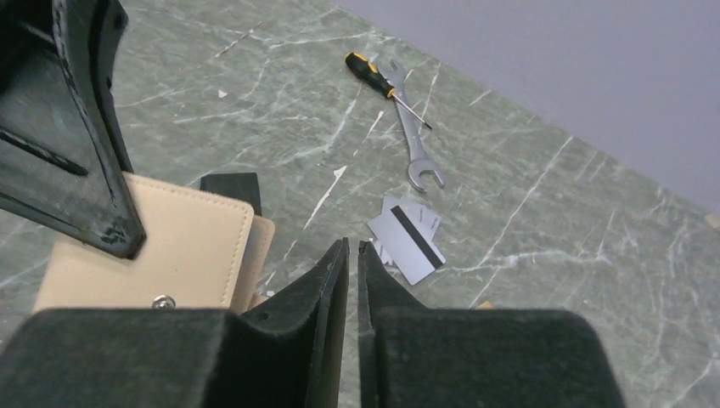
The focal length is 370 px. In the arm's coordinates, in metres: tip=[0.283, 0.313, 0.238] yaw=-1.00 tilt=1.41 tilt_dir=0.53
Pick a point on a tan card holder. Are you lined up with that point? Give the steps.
Tan card holder: pixel (194, 269)
Going straight down, the gripper lands at: (307, 346)
Error right in the picture ~ -0.064 m
Error up in the picture ~ -0.005 m (measured parallel to the ground, though from here the point appears above the landing spot)
Picture right, in the arm's axes = (cos(yaw), sin(yaw)) = (cos(-1.00), sin(-1.00)) = (0.540, -0.841)
Picture up, in the arm's axes = (-sin(yaw), cos(yaw)) = (0.841, 0.540)
Move = error right * picture right + error up * picture up = -0.064 * (0.540, -0.841) + (-0.005) * (0.841, 0.540) = (-0.039, 0.051) m
New position = tip + move = (0.283, 0.313) + (-0.039, 0.051) = (0.244, 0.364) m
Length of the move = sqrt((-0.039)**2 + 0.051**2) = 0.064 m
Lined up (within 0.02 m)? 0.064 >= 0.02, so no
